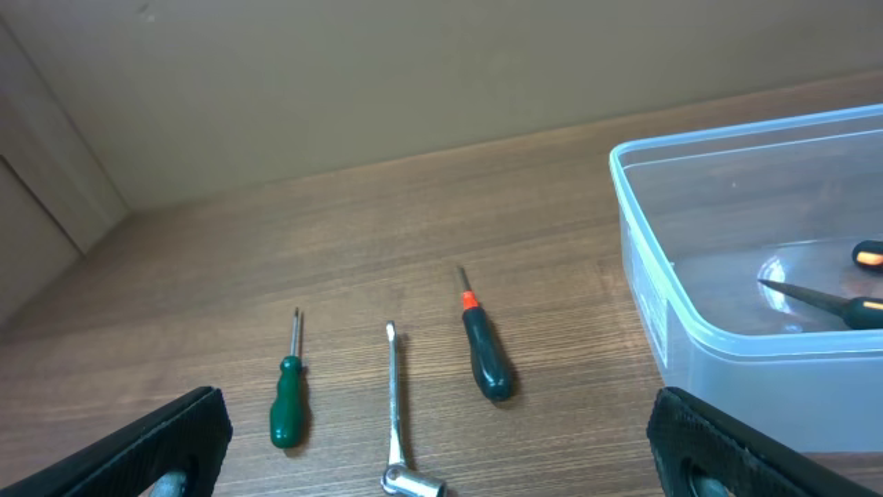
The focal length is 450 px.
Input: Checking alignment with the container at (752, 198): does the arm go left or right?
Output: right
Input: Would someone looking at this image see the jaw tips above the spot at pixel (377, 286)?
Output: no
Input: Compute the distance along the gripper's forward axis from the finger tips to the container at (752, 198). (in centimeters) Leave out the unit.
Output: 22.7
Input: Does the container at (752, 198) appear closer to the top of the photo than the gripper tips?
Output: yes
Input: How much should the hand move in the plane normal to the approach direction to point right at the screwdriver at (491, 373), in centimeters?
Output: right by 3.1 and down by 11.7
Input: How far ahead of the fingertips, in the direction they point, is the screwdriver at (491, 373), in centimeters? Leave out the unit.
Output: 14.4
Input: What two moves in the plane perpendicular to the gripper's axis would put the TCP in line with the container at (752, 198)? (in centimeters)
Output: right by 21.9 and down by 3.3
